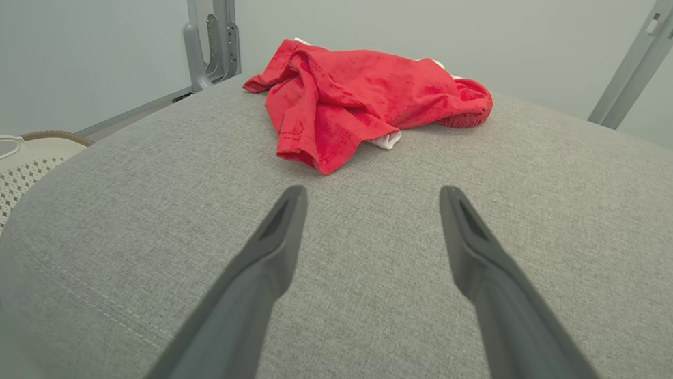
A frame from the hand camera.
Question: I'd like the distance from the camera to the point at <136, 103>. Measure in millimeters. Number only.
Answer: 850

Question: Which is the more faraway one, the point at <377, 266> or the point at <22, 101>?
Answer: point at <22, 101>

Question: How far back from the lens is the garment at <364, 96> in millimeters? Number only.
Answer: 313

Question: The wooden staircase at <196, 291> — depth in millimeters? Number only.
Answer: Wooden staircase not found.

